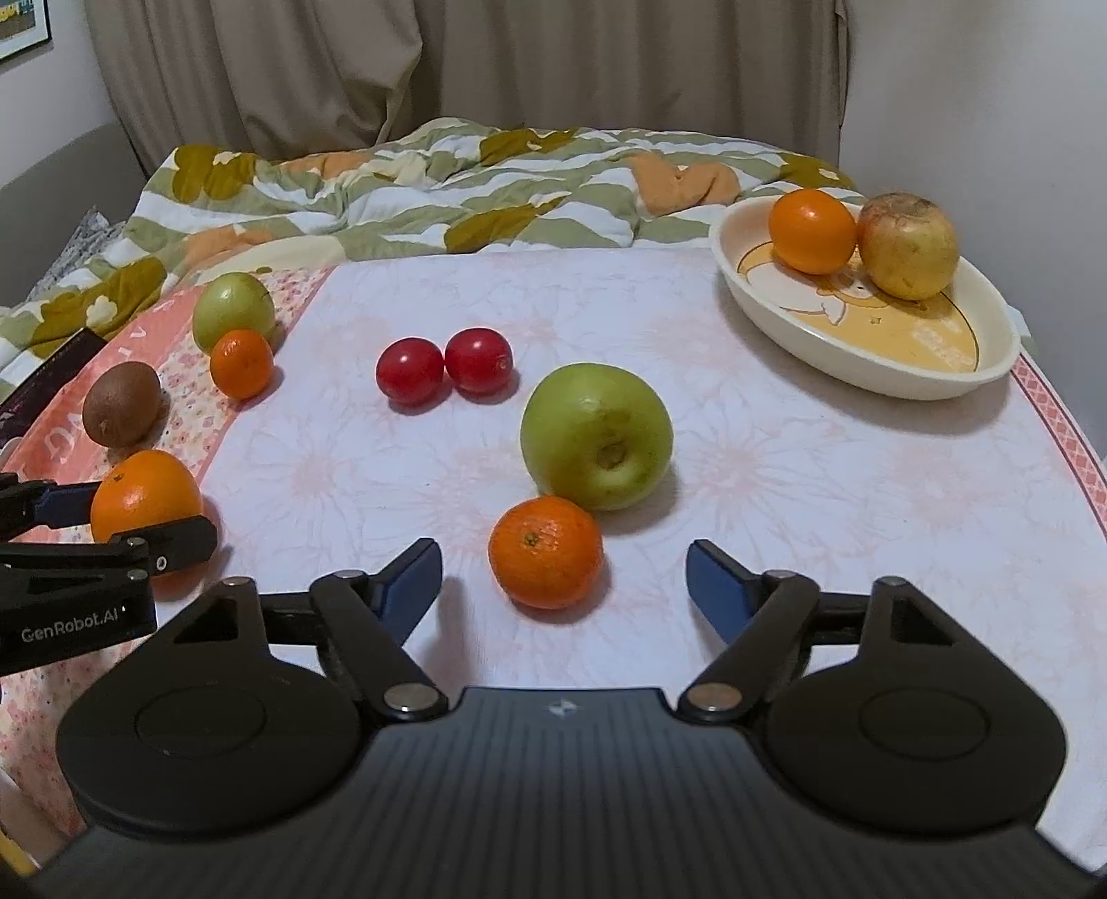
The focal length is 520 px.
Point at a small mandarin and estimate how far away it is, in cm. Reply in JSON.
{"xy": [547, 550], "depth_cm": 14.5}
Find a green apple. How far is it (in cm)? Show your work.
Location: (597, 435)
Endpoints: (525, 409), (669, 465)
Apparent span = sqrt((669 - 525)**2 + (465 - 409)**2) = 155 px
Actual span ~ 5.1 cm
Distance from the camera = focal length * actual span / apparent span = 520 * 5.1 / 155 = 17.1 cm
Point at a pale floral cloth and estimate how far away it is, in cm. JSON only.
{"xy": [762, 471], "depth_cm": 19.6}
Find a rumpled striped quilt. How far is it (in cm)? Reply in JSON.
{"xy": [443, 194], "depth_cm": 86.7}
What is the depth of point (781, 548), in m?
0.171
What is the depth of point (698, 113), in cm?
120.1
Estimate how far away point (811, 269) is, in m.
0.274
